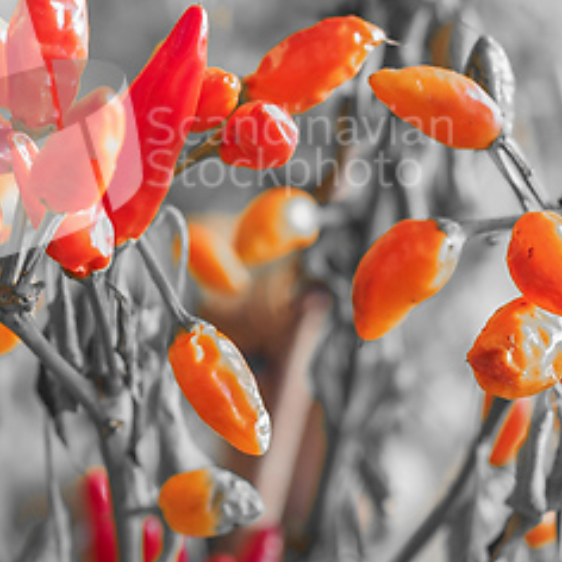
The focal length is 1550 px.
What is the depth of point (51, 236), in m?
0.233
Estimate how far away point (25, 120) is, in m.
0.238
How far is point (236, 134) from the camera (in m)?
0.247
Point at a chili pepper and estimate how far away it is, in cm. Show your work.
Position in the image: (158, 125)
Edges: (120, 244), (196, 5)
Size in pixels = sqrt((196 - 120)**2 + (244 - 5)**2) = 251 px
Actual size ~ 3.8 cm
Depth = focal length * actual size / size in pixels = 1550 * 3.8 / 251 = 23.5 cm
